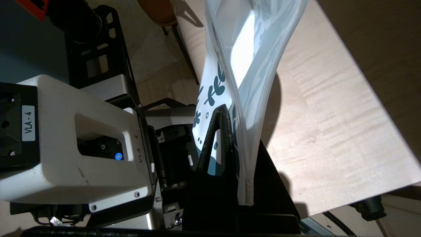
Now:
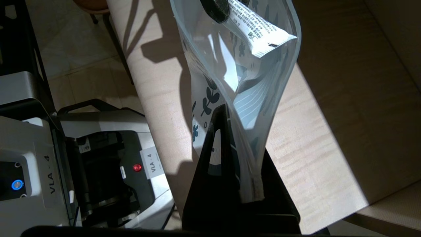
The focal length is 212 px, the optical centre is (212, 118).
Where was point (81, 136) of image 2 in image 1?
[158, 128]
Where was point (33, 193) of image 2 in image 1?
[128, 160]
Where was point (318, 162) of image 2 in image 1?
[366, 134]
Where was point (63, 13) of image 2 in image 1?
[142, 30]
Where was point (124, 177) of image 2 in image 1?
[191, 164]
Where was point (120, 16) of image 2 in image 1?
[184, 23]
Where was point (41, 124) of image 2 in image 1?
[132, 112]
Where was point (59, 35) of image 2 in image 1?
[139, 48]
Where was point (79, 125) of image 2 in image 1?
[156, 120]
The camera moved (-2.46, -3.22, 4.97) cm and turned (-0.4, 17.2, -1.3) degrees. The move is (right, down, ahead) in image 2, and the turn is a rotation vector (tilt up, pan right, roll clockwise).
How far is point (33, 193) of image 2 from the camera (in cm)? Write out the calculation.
In image 1: (128, 160)
Lens distortion: small
Without the rotation = (128, 160) rotated by (0.4, -17.2, 1.3) degrees = (40, 163)
Disparity in y = 163 − 193 = -30 px
Pixels from centre = 163 − 118 = 45 px
Depth = (focal length × move down − pixels from centre × move ahead) / disparity = (212 × (-3.22) − 45 × 4.97) / (-30) = (-682.64 − 223.65) / (-30) = -906.29 / (-30) = 30.2 cm
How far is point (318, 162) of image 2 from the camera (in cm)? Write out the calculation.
In image 1: (366, 134)
Lens distortion: small
Without the rotation = (366, 134) rotated by (0.4, -17.2, 1.3) degrees = (284, 133)
Disparity in x = 284 − 318 = -34 px
Pixels from centre = 284 − 212 = 72 px
Depth = (focal length × move right − pixels from centre × move ahead) / disparity = (212 × (-2.46) − 72 × 4.97) / (-34) = (-521.52 − 357.84) / (-34) = -879.36 / (-34) = 25.9 cm
